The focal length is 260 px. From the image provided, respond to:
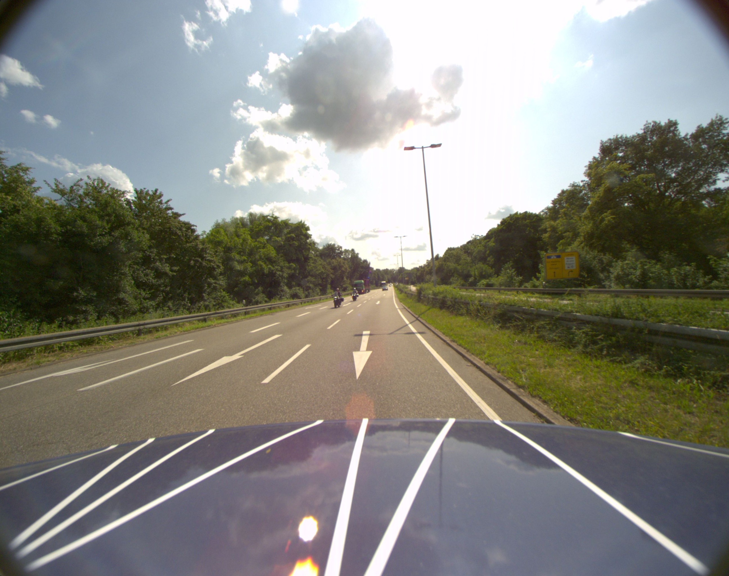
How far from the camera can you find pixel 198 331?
12.7 m

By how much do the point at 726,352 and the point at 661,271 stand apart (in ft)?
66.9

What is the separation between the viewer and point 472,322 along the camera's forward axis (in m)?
9.07

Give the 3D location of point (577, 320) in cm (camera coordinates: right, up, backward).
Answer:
(408, -57, -495)

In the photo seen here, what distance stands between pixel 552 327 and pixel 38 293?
17.3 meters

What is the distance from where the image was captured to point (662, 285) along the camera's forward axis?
15646 millimetres

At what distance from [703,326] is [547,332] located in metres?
2.18

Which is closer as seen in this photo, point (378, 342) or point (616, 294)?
point (378, 342)

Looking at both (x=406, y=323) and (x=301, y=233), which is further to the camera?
(x=301, y=233)

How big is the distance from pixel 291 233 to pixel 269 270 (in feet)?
32.7

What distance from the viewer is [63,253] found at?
1004 centimetres

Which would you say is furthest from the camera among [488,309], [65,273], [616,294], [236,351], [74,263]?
[616,294]

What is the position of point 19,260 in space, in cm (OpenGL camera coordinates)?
(-1269, 110, -938)

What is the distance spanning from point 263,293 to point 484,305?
27728mm

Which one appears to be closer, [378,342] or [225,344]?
[378,342]

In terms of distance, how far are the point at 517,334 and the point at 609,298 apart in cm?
1520

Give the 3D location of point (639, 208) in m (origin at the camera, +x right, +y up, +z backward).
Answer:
(30.45, 9.15, -28.50)

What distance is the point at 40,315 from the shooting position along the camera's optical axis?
33.0ft

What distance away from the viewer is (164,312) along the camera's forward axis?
16.0 metres

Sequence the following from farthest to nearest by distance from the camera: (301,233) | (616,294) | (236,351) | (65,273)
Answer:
1. (301,233)
2. (616,294)
3. (65,273)
4. (236,351)

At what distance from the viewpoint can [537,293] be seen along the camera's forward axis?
24.0 meters

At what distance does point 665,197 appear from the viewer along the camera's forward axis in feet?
82.6

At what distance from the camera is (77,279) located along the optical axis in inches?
470
